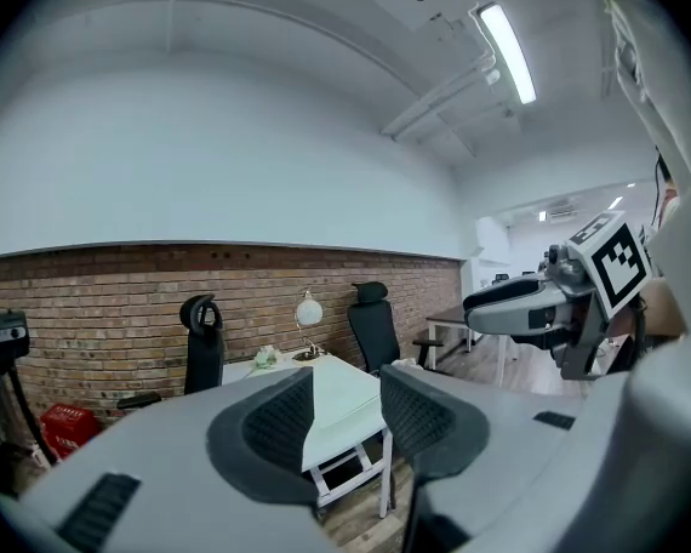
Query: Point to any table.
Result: <349, 398>
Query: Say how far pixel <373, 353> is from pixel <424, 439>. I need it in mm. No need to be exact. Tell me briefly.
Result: It's about 1192 millimeters.
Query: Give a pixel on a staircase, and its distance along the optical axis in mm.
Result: I don't see the staircase anywhere in the frame.
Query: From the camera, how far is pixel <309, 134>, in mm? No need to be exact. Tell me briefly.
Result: Roughly 1119 millimeters.
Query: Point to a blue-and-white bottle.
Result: I can't see the blue-and-white bottle here.
